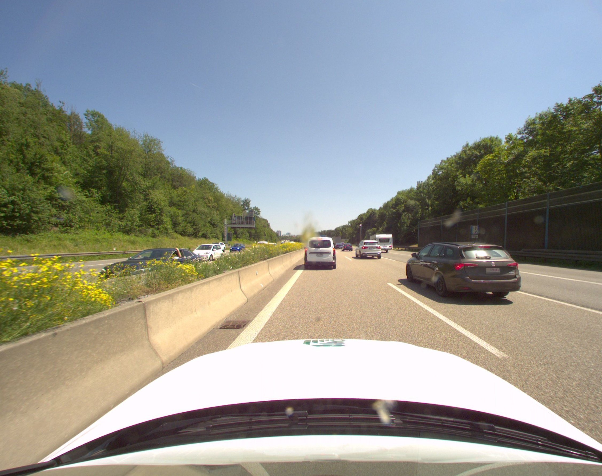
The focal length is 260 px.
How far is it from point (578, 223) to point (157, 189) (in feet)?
209

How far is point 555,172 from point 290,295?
25779 millimetres

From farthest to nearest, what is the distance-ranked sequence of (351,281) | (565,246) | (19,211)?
(19,211) → (565,246) → (351,281)

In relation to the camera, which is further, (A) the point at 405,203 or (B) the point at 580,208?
(A) the point at 405,203

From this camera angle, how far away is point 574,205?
14.7 metres

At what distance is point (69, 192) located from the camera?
36.0 meters

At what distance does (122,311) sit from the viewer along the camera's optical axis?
9.75 ft

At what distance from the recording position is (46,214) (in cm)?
2882

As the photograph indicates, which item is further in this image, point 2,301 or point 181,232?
point 181,232

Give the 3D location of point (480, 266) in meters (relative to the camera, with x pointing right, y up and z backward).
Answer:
(4.11, -0.65, -5.59)

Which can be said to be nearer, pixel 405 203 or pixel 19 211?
pixel 19 211

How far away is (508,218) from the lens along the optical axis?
67.2ft

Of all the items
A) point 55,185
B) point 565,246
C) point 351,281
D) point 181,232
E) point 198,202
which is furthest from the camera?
point 198,202

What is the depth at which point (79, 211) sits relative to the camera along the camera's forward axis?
3802 centimetres

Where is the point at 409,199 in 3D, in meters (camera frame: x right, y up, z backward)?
(30.39, 10.71, -69.94)

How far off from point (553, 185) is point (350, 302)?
2251cm

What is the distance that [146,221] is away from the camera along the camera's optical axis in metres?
48.3

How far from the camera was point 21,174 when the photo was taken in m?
26.9

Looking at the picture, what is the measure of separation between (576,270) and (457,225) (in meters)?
17.8

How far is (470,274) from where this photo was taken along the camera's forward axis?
5.63 meters

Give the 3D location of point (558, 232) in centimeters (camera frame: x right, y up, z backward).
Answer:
(1702, 36, -1575)

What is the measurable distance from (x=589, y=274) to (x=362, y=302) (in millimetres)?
11821

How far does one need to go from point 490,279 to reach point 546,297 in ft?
8.34
